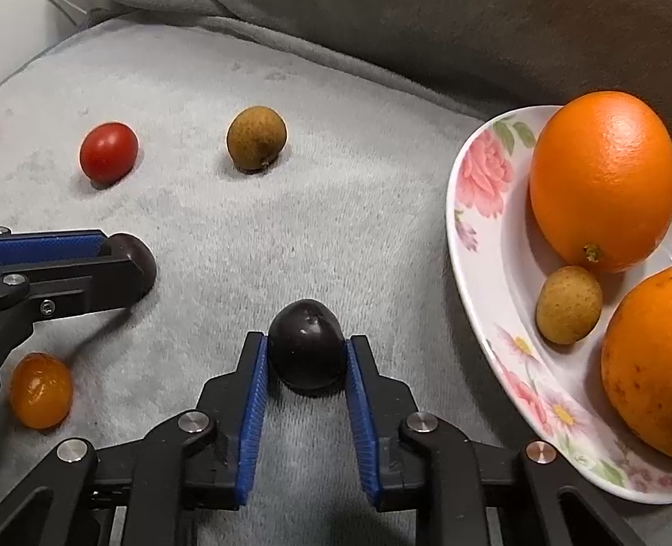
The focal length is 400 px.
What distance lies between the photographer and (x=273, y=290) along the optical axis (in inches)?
5.73

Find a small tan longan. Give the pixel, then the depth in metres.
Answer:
(568, 304), 0.117 metres

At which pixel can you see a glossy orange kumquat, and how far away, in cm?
[41,390], 10.3 cm

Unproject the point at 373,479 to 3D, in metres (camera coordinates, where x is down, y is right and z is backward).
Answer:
(0.041, 0.008, -0.071)

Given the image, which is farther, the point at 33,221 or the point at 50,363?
the point at 33,221

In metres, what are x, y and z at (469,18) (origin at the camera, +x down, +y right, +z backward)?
(-0.128, 0.072, -0.166)

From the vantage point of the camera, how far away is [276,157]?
18.0 cm

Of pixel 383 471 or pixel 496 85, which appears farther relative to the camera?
pixel 496 85

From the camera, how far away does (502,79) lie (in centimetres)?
18.7

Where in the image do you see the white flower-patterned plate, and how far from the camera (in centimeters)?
[468,225], 12.8 centimeters

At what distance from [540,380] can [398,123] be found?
0.15 metres

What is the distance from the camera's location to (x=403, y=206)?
0.17 m

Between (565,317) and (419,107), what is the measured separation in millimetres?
144

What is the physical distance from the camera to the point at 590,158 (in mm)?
111

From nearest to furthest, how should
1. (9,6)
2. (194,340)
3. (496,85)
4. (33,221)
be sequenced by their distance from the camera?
(194,340) → (33,221) → (496,85) → (9,6)

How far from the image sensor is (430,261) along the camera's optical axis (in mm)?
152

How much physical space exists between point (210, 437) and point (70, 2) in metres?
0.46

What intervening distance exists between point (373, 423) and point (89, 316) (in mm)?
120

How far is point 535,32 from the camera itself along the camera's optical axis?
151mm

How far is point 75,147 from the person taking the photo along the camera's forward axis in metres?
0.20
